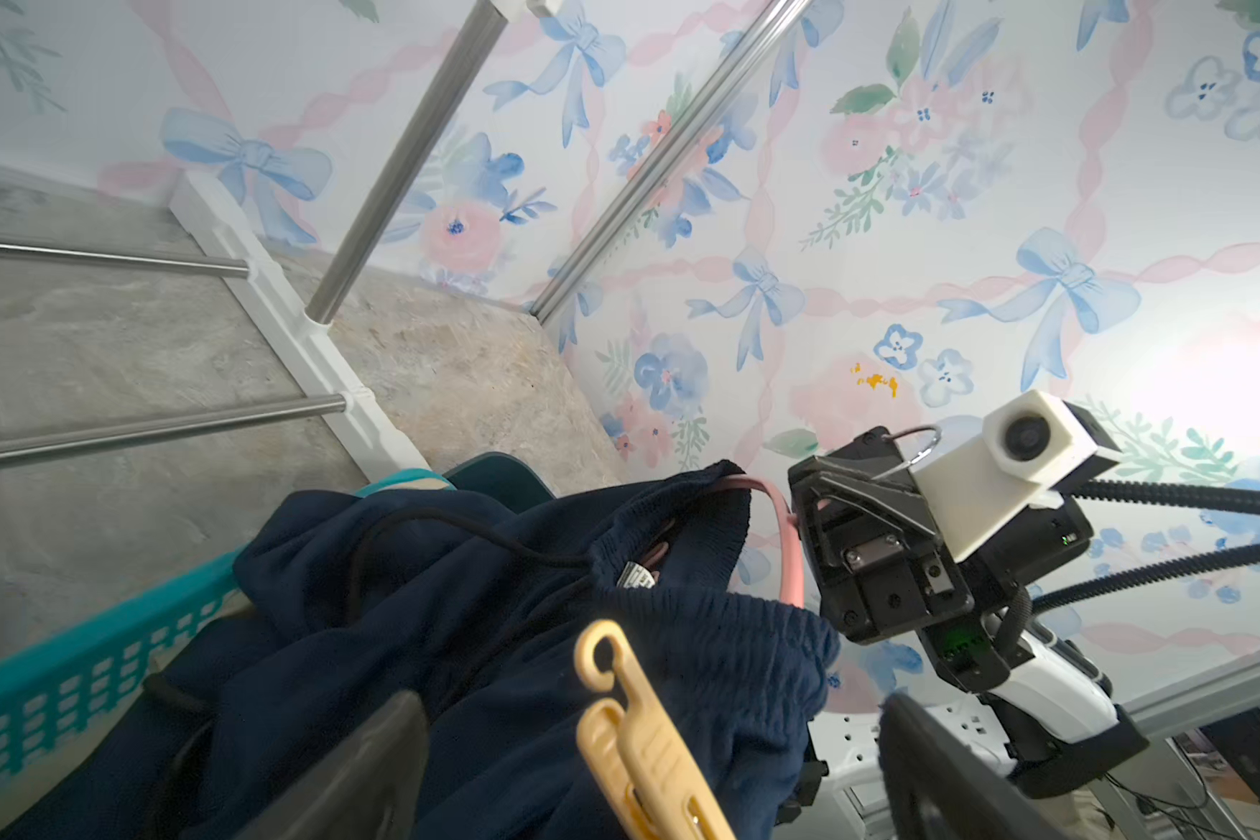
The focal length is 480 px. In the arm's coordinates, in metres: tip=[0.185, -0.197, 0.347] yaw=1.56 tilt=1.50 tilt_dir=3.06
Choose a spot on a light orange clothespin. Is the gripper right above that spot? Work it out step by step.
Light orange clothespin: pixel (636, 752)
Spot straight below the gripper: (606, 747)
Error right in the picture ≈ 0.007 m
Error up in the picture ≈ 0.000 m
Picture right, in the arm's axes = (cos(yaw), sin(yaw)) = (cos(1.56), sin(1.56)) = (0.011, 1.000)
Picture up, in the arm's axes = (-sin(yaw), cos(yaw)) = (-1.000, 0.011)
Move = error right × picture right + error up × picture up = 0.007 × (0.011, 1.000) + 0.000 × (-1.000, 0.011) = (0.000, 0.007) m
New position = tip + move = (0.185, -0.197) + (0.000, 0.007) = (0.185, -0.190) m
Length of the move = √(0.000² + 0.007²) = 0.007 m
Lined up (within 0.02 m)? 0.007 < 0.02, so yes
